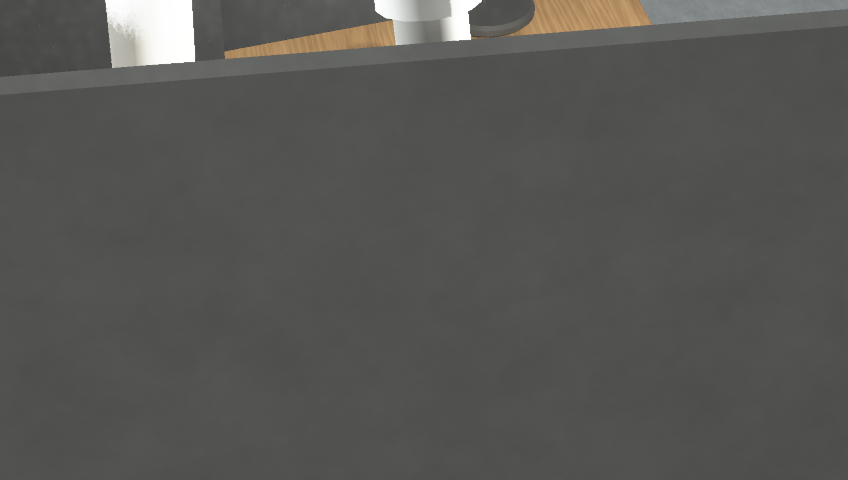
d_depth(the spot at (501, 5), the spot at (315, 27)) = 30 cm
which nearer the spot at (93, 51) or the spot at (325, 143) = The spot at (325, 143)
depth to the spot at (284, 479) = 117 cm
